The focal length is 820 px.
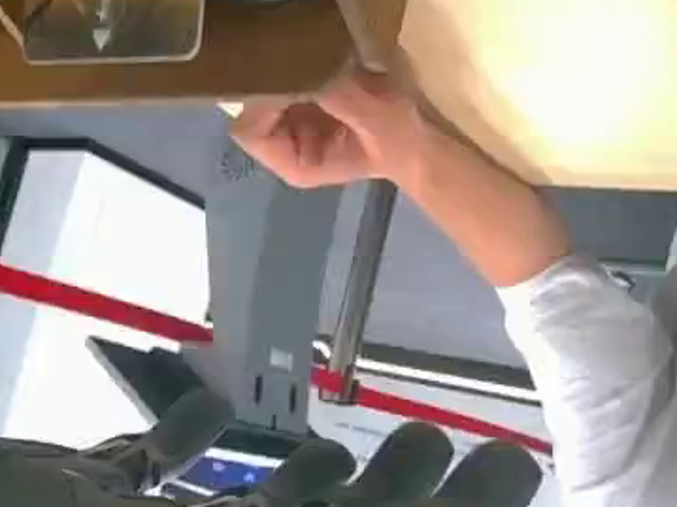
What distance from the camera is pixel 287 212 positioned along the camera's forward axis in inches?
66.30

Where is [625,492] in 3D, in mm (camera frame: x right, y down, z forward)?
(240, 201, 669)

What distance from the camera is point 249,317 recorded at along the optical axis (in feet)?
5.17

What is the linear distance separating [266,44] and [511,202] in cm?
42.0

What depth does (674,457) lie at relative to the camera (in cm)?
67.0

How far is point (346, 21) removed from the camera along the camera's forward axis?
0.597 ft

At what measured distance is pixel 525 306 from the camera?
2.166ft

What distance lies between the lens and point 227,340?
1.60 meters

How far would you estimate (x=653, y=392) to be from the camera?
26.61 inches

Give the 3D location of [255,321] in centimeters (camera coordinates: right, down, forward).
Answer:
(-16.1, 13.3, 157.5)

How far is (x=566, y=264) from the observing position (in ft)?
2.11

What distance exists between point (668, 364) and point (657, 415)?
0.05m

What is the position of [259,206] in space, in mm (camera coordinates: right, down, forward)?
(-161, -93, 1672)

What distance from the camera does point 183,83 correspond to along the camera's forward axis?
0.20 meters
